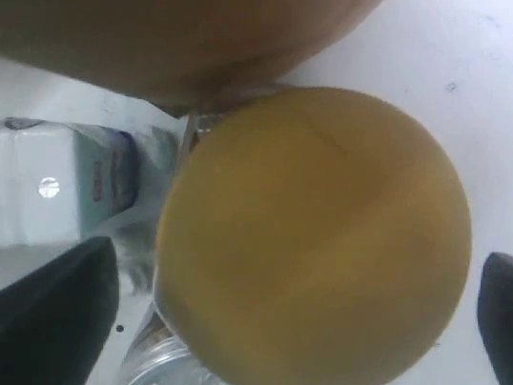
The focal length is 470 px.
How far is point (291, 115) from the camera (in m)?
0.132
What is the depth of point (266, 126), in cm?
13.0
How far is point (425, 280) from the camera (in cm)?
13.4
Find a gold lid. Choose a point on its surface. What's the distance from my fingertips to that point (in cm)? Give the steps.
Where the fingertips would meet: at (301, 279), depth ≈ 12.0 cm
Gold lid: at (315, 194), depth ≈ 12.9 cm
Forward = object depth − fingertip depth = 12.9 − 12.0 = 0.9 cm
Right of the fingertips ≈ 0.4 cm
Down from the fingertips ≈ -2.1 cm
Total distance = √(forward² + right² + down²) = √(0.9² + 0.4² + (-2.1)²) = 2.3 cm
